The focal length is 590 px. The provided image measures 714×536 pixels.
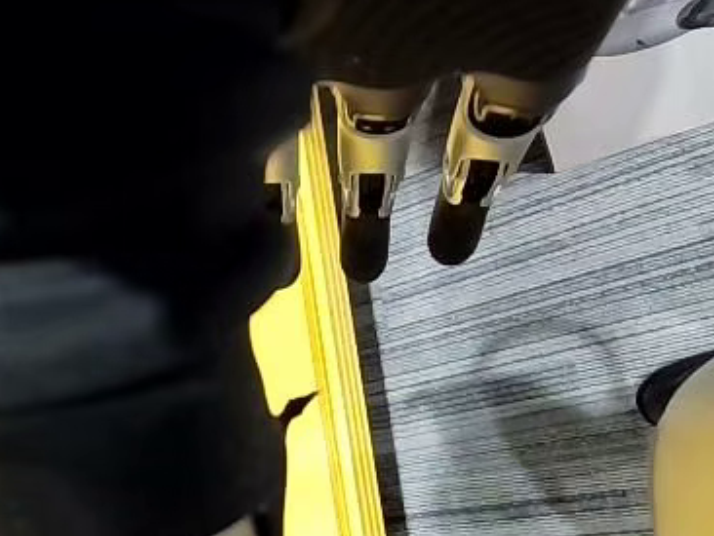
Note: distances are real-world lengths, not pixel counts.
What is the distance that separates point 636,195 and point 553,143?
3.46 inches

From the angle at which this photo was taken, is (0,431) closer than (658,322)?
Yes

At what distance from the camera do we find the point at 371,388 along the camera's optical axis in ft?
1.886

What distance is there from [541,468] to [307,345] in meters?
0.237

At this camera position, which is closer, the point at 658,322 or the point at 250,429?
the point at 250,429

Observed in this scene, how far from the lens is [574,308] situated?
511mm

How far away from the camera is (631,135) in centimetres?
49.0

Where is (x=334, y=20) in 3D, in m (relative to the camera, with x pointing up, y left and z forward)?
(0.026, 0.003, 0.068)

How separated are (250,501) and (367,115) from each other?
0.089 meters

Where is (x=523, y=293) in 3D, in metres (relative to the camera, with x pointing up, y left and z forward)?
(-0.024, -0.147, 0.529)

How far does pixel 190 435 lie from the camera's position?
58 mm

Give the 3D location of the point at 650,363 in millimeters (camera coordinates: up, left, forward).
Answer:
(-78, -237, 482)

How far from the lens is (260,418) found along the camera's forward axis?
0.069 metres

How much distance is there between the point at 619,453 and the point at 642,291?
0.438 ft

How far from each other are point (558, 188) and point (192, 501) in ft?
1.690

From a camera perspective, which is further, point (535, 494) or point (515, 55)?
point (535, 494)

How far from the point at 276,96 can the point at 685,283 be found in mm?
502

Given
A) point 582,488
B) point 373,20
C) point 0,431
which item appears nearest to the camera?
point 0,431

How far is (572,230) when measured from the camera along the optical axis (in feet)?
1.709

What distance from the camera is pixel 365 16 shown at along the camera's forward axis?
0.072 m

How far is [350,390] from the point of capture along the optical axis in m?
0.437

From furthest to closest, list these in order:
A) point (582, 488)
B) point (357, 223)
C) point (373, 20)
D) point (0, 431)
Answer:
point (582, 488) → point (357, 223) → point (373, 20) → point (0, 431)

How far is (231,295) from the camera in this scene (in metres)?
0.061
